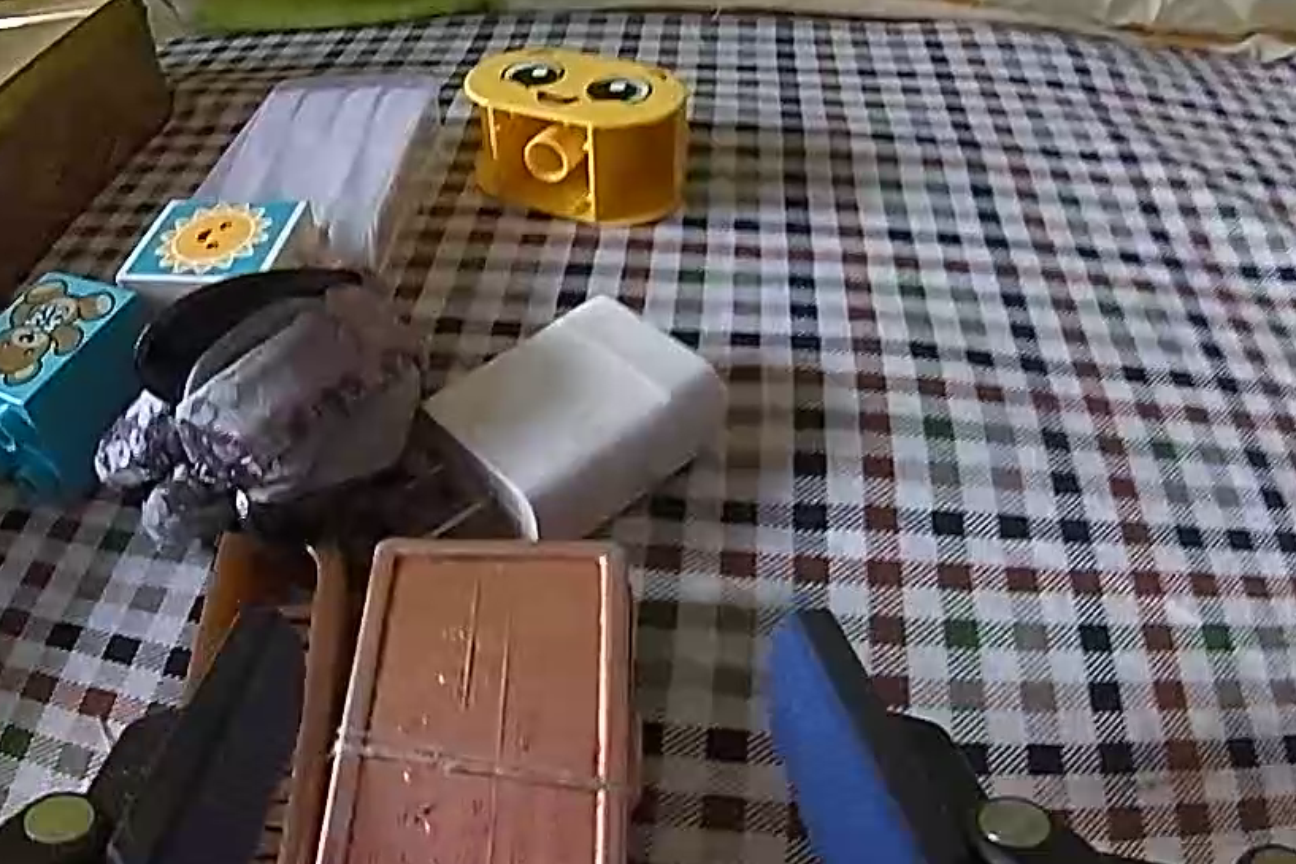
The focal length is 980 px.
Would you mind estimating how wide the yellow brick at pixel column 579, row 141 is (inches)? 2.2 in
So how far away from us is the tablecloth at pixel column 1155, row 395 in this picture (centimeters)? 19.0 cm
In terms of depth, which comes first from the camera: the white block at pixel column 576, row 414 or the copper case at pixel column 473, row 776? The copper case
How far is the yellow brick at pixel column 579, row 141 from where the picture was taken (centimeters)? 24.5 cm
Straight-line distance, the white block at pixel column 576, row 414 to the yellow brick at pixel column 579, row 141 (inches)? 3.8 in
